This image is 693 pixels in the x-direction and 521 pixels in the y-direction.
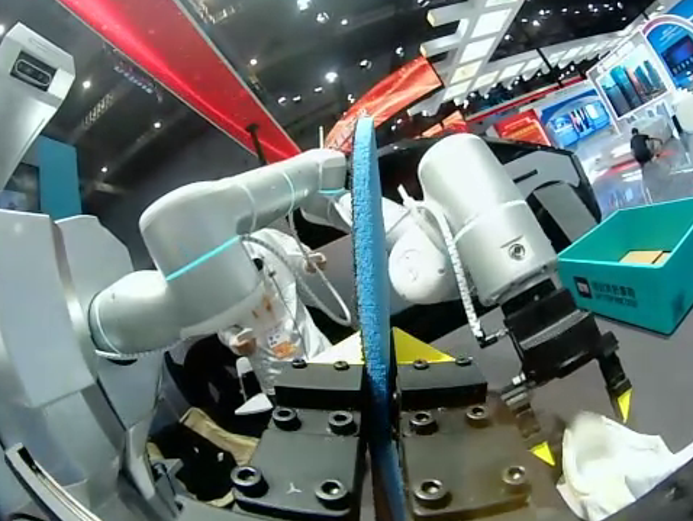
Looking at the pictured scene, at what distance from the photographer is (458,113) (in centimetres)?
621.9

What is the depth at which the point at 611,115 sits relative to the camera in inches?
172.74

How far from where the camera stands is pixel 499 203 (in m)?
0.269

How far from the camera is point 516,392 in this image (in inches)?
9.93

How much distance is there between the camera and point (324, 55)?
5.177 metres

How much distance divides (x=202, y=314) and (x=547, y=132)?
7196 millimetres

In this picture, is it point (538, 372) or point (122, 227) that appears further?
point (122, 227)

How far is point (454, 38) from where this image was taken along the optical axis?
5.220 meters

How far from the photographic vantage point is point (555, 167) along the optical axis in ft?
7.997

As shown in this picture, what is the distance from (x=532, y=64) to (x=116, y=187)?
10663 mm

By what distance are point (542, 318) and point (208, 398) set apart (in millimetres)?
3520

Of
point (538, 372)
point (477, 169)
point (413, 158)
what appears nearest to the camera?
point (538, 372)

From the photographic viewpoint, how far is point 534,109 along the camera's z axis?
5262 millimetres

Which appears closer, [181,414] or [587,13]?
[181,414]

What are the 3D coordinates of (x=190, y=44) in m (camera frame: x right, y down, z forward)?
(-2.647, -3.288, 3.557)

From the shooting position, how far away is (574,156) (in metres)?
2.440

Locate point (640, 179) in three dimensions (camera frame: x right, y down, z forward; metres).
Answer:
(4.674, -1.120, 3.101)

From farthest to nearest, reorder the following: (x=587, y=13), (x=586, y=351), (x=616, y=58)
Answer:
(x=587, y=13) > (x=616, y=58) > (x=586, y=351)

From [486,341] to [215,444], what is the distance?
1860 millimetres

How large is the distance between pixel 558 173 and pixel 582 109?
4806 millimetres

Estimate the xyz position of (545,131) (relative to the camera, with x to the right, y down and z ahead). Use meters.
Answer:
(4.321, -2.722, 5.232)

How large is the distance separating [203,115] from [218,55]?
1.147 m

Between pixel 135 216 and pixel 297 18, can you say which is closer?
pixel 297 18
